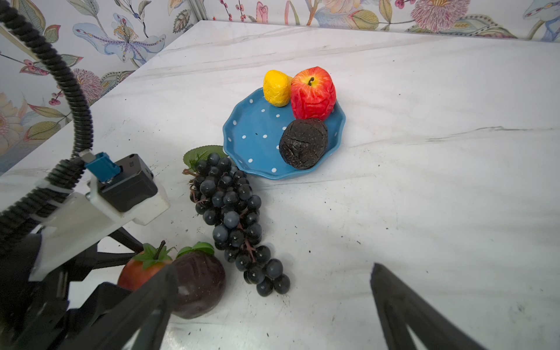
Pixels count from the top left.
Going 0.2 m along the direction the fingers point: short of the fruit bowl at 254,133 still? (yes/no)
yes
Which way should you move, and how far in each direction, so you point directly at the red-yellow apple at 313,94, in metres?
right by 0.053 m / up by 0.052 m
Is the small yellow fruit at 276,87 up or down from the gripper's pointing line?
up
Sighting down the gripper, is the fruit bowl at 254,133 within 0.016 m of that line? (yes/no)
no
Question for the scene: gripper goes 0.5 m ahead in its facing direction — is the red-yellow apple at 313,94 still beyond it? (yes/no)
no
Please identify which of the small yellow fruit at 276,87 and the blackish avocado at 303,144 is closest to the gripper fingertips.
the blackish avocado
